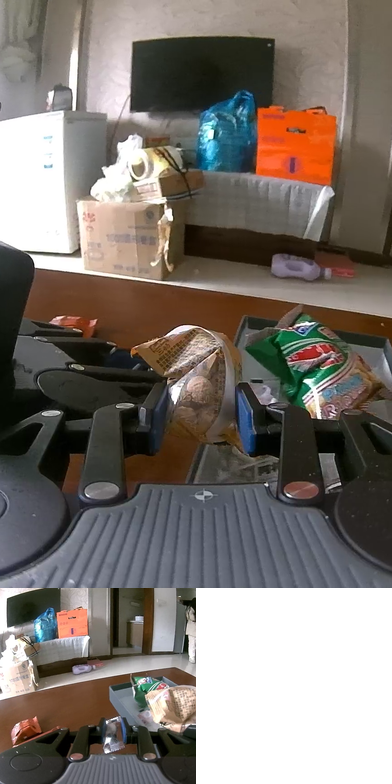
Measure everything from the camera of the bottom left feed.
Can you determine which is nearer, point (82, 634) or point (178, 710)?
point (178, 710)

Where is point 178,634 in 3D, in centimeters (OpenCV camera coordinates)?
(219.9, -151.6, 269.5)

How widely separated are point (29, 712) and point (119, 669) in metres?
1.622

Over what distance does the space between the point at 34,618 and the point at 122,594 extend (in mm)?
2787

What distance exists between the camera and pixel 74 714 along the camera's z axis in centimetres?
26.3

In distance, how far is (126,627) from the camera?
3423 millimetres

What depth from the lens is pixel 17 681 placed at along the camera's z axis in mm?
1217

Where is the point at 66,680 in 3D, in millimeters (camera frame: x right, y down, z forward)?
(-400, -71, 1536)

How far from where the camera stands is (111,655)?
7.448 feet

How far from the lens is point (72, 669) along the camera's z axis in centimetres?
168.4

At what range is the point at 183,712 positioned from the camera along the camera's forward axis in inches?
2.95

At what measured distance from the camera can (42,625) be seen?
1419 mm

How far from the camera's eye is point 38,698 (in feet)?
1.095

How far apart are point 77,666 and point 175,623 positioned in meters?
2.829

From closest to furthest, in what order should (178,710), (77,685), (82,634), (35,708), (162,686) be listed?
(178,710), (162,686), (35,708), (77,685), (82,634)

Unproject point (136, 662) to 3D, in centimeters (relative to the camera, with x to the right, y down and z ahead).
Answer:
(68.1, -42.8, 209.4)

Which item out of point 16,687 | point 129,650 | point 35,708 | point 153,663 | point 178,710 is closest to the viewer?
point 178,710

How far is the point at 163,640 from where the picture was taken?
8.492 ft

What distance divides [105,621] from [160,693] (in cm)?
220.7

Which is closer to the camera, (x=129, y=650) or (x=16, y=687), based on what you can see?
(x=16, y=687)

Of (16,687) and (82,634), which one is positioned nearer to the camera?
(16,687)

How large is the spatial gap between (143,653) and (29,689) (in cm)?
249.6

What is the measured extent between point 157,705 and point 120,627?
12.395ft
